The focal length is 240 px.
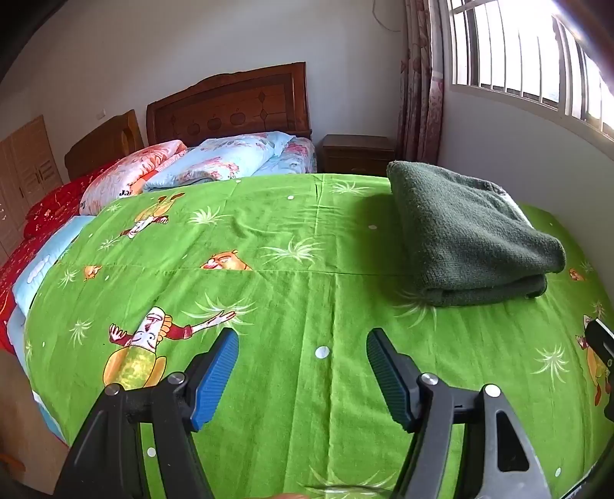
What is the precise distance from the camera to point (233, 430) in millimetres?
141

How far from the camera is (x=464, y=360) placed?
0.16 meters

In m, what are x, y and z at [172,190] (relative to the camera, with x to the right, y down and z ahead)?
(-0.298, -0.173, 0.460)

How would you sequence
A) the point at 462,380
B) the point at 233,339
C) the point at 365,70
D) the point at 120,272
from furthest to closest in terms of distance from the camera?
1. the point at 365,70
2. the point at 120,272
3. the point at 462,380
4. the point at 233,339

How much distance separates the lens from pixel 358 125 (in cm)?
142.1

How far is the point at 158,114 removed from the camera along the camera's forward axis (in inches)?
54.68

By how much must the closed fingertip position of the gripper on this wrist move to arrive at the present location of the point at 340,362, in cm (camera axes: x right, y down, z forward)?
(3.0, 4.2, 4.7)

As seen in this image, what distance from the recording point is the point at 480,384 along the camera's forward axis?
139 mm

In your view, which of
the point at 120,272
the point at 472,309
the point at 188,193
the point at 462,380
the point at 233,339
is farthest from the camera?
the point at 188,193

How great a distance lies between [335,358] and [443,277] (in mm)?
114

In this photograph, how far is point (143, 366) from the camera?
17.7 centimetres

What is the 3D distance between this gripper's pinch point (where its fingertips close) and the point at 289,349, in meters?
0.07

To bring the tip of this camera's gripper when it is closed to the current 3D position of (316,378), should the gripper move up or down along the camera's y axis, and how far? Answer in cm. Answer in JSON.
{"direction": "down", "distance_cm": 5.2}

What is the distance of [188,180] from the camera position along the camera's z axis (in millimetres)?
792

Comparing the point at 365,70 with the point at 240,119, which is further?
the point at 240,119

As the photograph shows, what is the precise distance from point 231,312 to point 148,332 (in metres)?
0.10

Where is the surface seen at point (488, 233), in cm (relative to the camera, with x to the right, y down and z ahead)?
(18.5, -3.3, 18.1)

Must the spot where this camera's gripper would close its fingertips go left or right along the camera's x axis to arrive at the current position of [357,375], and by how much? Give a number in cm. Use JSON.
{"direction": "right", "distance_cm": 4.3}

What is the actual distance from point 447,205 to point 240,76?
1716 mm

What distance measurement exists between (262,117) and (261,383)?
168.4cm

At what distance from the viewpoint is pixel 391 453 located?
11.8cm

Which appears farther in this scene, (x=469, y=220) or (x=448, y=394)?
(x=469, y=220)

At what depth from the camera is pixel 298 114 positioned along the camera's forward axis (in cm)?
135.7

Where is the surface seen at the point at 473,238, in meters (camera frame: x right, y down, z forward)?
(0.156, -0.026, 0.174)

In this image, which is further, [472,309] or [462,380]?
[472,309]

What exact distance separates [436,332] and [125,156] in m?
2.53

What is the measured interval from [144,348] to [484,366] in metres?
0.33
